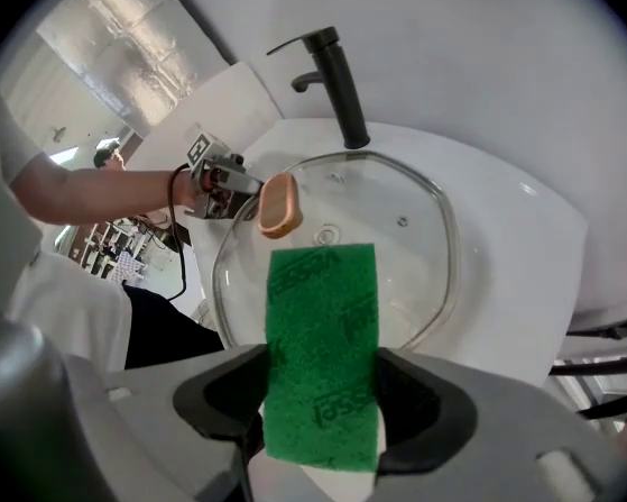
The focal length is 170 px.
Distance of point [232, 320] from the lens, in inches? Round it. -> ~8 inches
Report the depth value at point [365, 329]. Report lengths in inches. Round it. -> ~3 inches
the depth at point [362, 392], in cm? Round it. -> ~7 centimetres
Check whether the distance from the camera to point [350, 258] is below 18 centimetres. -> yes
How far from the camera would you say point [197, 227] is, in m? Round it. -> ~0.35 metres
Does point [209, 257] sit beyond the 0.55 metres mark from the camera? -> no
